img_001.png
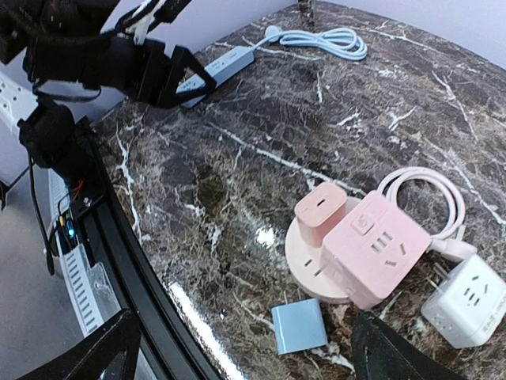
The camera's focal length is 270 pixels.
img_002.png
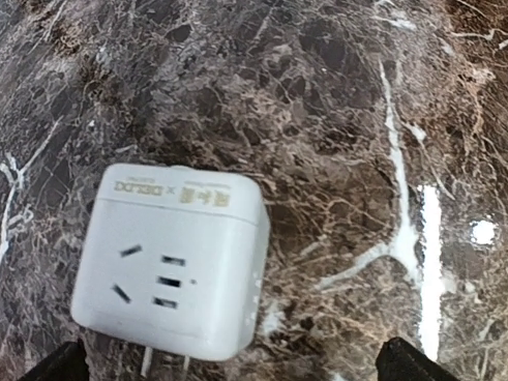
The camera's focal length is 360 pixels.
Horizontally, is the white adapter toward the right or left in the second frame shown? left
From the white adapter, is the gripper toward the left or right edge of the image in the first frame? left
